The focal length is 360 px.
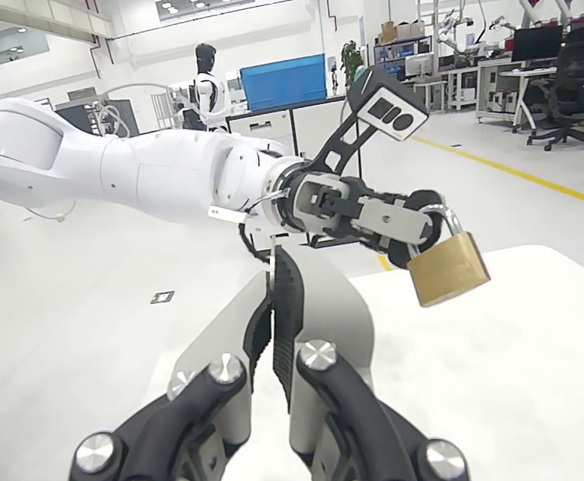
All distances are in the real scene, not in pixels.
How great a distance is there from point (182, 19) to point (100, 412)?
6745mm

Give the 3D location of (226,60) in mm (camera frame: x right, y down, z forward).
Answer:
(-1109, -3155, 6277)

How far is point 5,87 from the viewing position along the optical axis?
5.674 metres

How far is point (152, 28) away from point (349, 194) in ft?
23.865

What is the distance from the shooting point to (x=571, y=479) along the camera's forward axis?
25.8 centimetres

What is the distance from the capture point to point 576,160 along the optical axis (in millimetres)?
3122

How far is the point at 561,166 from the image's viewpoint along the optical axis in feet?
9.925

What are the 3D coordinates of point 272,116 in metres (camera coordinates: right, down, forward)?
(-0.089, -0.620, 1.803)

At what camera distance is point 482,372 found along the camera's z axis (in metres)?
0.369

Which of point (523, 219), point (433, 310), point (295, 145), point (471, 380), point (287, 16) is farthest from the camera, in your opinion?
point (287, 16)

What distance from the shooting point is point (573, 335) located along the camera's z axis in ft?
1.295

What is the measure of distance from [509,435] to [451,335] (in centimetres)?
13.8

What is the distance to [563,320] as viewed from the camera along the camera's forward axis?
1.369ft

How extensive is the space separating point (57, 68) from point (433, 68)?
6.099 metres

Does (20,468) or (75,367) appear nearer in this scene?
(20,468)

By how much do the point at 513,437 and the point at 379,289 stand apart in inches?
10.52

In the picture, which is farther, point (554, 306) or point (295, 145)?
point (295, 145)

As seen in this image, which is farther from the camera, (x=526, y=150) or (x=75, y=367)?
(x=526, y=150)

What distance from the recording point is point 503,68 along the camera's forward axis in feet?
15.430

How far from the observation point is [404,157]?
4.176 metres

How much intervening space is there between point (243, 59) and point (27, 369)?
6.146m

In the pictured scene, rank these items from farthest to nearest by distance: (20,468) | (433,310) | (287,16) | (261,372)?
1. (287,16)
2. (20,468)
3. (433,310)
4. (261,372)

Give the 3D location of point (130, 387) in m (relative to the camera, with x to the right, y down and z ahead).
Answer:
(-0.616, 0.561, 1.289)
